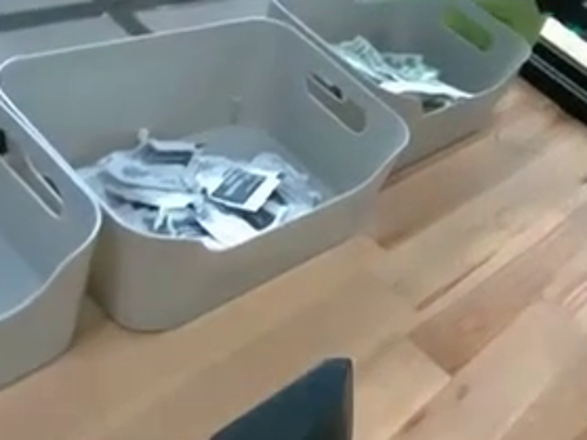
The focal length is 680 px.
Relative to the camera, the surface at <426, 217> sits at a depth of 19.5 in.
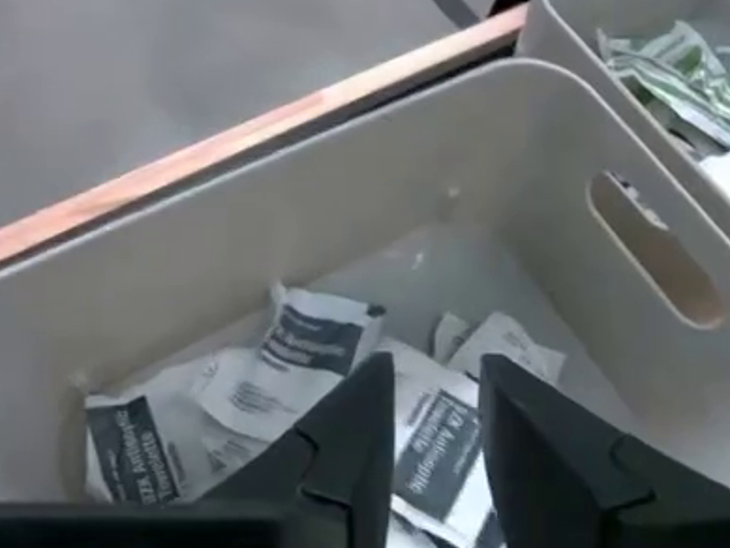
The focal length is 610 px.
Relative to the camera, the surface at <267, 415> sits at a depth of 7.4 in.
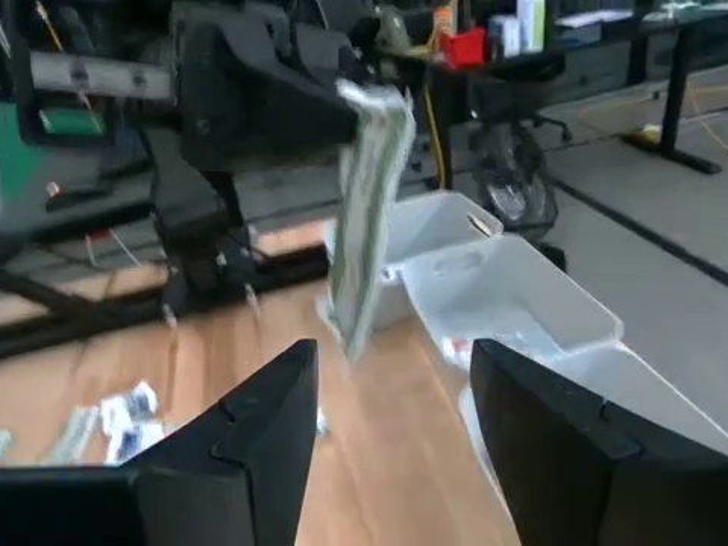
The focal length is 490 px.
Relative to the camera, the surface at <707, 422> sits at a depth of 12.2 in.
